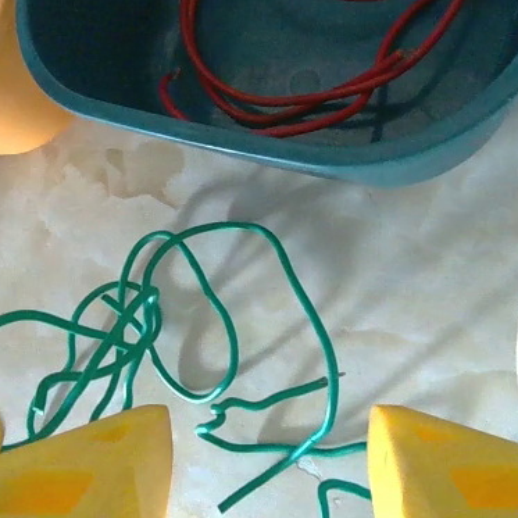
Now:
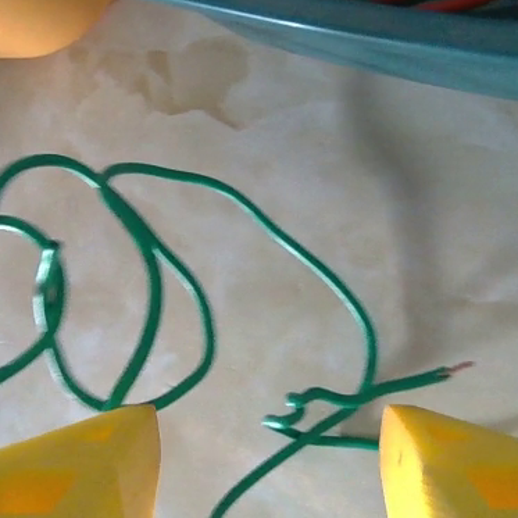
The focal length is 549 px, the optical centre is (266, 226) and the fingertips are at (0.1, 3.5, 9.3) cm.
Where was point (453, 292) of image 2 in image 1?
[334, 325]
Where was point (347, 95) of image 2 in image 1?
[257, 182]
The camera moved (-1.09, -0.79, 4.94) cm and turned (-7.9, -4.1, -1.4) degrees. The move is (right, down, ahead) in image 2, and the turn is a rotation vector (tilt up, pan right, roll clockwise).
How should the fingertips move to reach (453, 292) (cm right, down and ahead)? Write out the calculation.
In image 1: (334, 325)
Lens distortion: small
With the camera's turn undone = (334, 325) rotated by (7.9, 4.1, 1.4) degrees = (371, 251)
Disparity in x = 371 - 453 = -82 px
Pixels from centre = 371 - 266 = 105 px
Depth = (focal length × move right - pixels from centre × move ahead) / disparity = (549 × (-1.09) - 105 × 4.94) / (-82) = (-598.41 - 518.7) / (-82) = -1117.11 / (-82) = 13.6 cm
Right of the camera = (x - centre x) × depth / focal length = (453 - 266) × 13.6 / 549 = 4.6 cm
Down from the camera = (y - centre y) × depth / focal length = (292 - 226) × 13.6 / 549 = 1.6 cm
Offset = (right, down, depth) - fingertips = (4.6, 1.6, 13.6) - (0.1, 3.5, 9.3) = (4.5, -1.9, 4.3) cm
Between the fingers? no
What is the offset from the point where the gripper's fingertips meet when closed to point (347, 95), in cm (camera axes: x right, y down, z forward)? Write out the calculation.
In image 1: (257, 182)
Lens distortion: small
With the camera's turn undone = (257, 182) rotated by (7.9, 4.1, 1.4) degrees = (299, 105)
Disparity in x = 299 - 347 = -48 px
Pixels from centre = 299 - 266 = 33 px
Depth = (focal length × move right - pixels from centre × move ahead) / disparity = (549 × (-1.09) - 33 × 4.94) / (-48) = (-598.41 - 163.02) / (-48) = -761.43 / (-48) = 15.9 cm
Right of the camera = (x - centre x) × depth / focal length = (347 - 266) × 15.9 / 549 = 2.3 cm
Down from the camera = (y - centre y) × depth / focal length = (95 - 226) × 15.9 / 549 = -3.8 cm
Offset = (right, down, depth) - fingertips = (2.3, -3.8, 15.9) - (0.1, 3.5, 9.3) = (2.2, -7.3, 6.6) cm
Between the fingers? no
